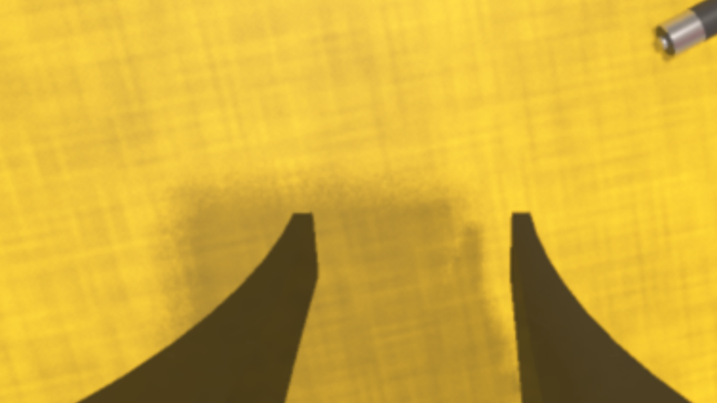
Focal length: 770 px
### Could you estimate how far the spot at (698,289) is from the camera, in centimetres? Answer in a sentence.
The depth of the spot at (698,289) is 23.0 cm.

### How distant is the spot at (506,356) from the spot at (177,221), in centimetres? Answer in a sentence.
The distance separating the spot at (177,221) and the spot at (506,356) is roughly 10.5 cm.

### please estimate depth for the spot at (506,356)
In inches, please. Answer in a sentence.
The range from the camera to the spot at (506,356) is 9.2 in.

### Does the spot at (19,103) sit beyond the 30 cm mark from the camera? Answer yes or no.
No

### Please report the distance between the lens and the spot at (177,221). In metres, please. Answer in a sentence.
The range from the camera to the spot at (177,221) is 0.223 m.

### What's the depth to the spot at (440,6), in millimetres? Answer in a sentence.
The range from the camera to the spot at (440,6) is 207 mm.

